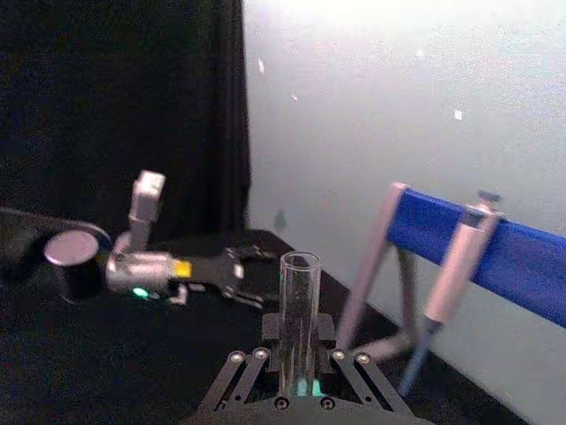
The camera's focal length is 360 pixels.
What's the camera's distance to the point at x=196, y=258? approximately 50.1 cm
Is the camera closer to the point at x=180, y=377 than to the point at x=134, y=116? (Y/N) Y
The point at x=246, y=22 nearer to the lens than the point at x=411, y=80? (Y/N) N
